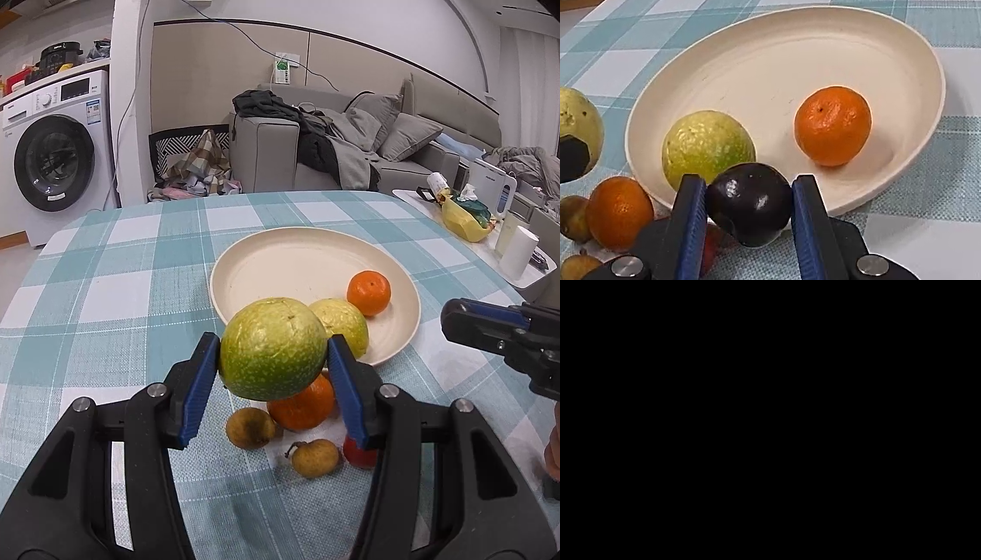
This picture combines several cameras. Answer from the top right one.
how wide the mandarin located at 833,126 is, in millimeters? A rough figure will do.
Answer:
41 mm
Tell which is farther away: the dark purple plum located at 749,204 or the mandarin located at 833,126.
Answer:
The mandarin
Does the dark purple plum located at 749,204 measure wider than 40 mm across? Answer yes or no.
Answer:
No
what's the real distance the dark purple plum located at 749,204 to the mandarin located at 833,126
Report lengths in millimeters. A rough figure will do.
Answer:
93 mm
